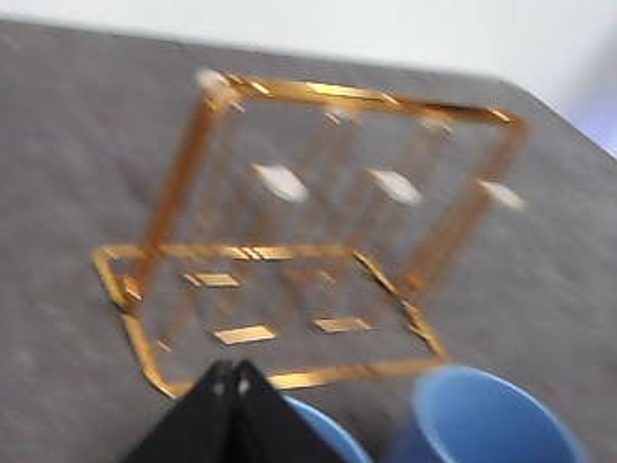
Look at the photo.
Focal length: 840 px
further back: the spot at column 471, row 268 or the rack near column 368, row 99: spot at column 471, row 268
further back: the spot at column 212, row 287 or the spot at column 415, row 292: spot at column 415, row 292
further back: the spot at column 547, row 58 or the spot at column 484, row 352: spot at column 547, row 58
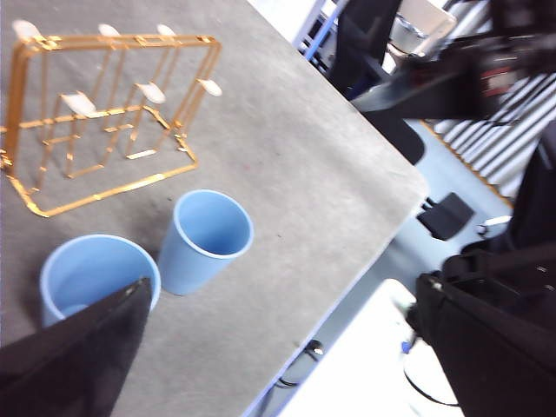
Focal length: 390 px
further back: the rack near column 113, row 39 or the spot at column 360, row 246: spot at column 360, row 246
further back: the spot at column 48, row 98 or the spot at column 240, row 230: spot at column 48, row 98
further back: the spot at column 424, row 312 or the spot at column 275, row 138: spot at column 275, row 138
